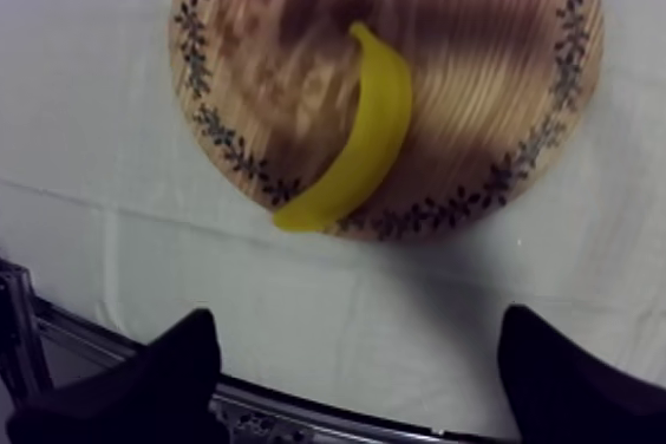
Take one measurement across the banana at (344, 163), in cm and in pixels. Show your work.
Physical size ≈ 12.7 cm
Edge pixels: (318, 230), (391, 49)
Size in pixels = √((391 - 318)² + (230 - 49)²) = 195 px
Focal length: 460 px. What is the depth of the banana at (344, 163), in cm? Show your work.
Distance = focal length × physical size / size in pixels = 460 × 12.7 / 195 = 30.0 cm
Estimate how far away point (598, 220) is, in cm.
30.0
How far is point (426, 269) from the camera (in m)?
0.329
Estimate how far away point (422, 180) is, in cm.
30.4
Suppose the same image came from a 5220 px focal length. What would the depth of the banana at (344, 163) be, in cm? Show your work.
Distance = focal length × physical size / size in pixels = 5220 × 12.7 / 195 = 340.0 cm
